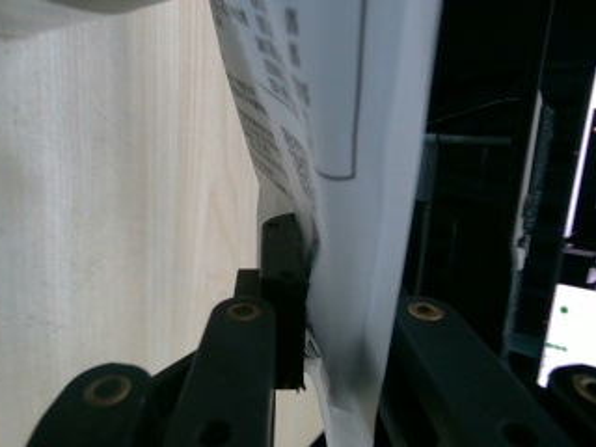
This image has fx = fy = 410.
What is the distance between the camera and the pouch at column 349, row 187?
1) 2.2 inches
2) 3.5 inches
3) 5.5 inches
1

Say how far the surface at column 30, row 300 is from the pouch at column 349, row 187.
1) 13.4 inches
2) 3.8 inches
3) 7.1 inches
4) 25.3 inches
3

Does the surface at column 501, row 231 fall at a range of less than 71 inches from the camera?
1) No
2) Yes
2

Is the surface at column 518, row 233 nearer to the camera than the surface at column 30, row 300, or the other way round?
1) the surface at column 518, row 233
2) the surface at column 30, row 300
2

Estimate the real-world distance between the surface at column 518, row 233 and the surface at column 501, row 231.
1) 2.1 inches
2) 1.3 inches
1

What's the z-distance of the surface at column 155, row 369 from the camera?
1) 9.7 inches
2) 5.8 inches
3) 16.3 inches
1

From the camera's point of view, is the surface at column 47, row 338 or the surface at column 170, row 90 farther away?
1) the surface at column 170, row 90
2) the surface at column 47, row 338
1

